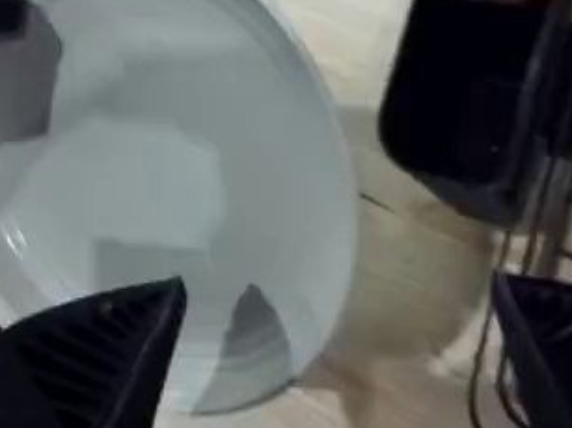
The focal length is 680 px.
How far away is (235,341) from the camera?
23.1 cm

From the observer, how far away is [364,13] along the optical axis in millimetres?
416

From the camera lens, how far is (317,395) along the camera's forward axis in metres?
0.38

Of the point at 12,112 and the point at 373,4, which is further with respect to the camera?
the point at 373,4

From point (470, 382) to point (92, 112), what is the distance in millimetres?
235

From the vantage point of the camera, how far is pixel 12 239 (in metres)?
0.26

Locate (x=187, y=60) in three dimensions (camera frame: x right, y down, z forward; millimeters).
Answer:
(-30, -47, 211)

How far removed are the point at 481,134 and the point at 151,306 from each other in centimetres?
24.5

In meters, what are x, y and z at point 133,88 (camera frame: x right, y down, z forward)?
(-0.050, -0.041, 0.227)

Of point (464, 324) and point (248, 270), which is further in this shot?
point (464, 324)

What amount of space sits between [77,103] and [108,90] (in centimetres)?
1.5

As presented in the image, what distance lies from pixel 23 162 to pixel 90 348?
0.377 feet

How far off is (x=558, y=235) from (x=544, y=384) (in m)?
0.23

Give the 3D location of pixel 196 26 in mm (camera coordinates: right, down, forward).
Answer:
(-26, -55, 203)

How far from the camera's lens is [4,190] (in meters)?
0.26

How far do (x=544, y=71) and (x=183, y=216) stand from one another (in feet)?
0.50

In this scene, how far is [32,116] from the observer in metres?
0.25

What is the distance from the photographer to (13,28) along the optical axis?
22.0 centimetres

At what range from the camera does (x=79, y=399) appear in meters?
0.14

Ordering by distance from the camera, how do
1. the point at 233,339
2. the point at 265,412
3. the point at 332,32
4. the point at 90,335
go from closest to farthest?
1. the point at 90,335
2. the point at 233,339
3. the point at 265,412
4. the point at 332,32

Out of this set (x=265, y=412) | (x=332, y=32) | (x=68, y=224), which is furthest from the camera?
(x=332, y=32)

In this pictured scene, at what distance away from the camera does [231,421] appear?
394 millimetres

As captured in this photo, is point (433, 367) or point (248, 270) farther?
point (433, 367)
